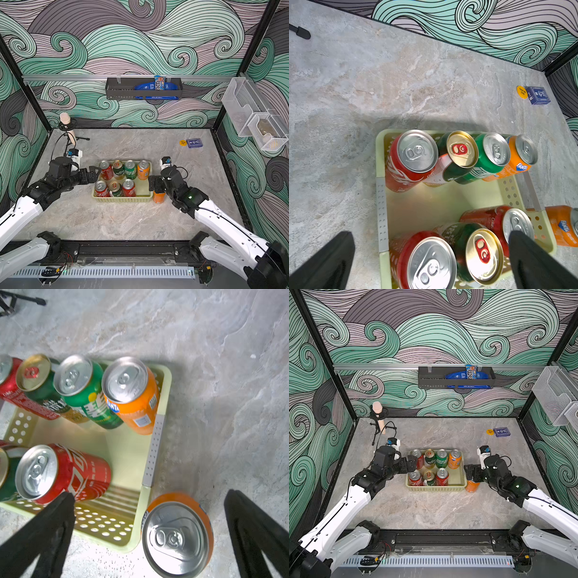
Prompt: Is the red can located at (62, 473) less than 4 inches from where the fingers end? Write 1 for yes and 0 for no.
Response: 0

